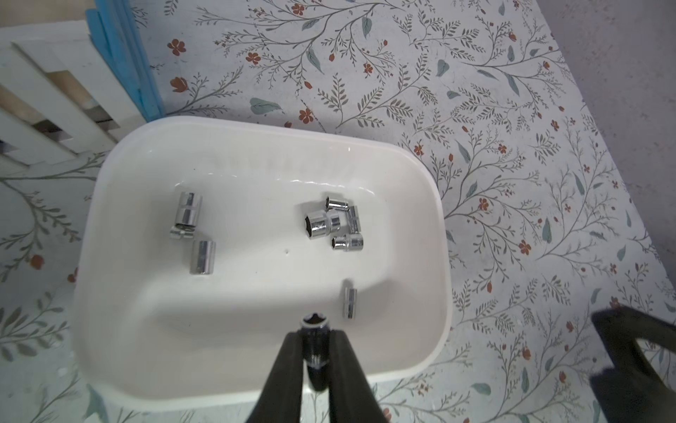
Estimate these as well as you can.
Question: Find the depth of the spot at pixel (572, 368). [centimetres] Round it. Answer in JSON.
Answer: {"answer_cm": 28}

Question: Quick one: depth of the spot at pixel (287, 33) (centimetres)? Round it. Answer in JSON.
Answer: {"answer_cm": 26}

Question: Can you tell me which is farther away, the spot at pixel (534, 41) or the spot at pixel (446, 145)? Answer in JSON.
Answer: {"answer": "spot at pixel (534, 41)"}

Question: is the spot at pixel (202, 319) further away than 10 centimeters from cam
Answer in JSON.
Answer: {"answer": true}

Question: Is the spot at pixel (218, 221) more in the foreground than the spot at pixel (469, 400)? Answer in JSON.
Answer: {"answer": true}

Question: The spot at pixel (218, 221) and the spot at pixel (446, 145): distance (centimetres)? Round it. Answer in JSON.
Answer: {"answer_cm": 27}

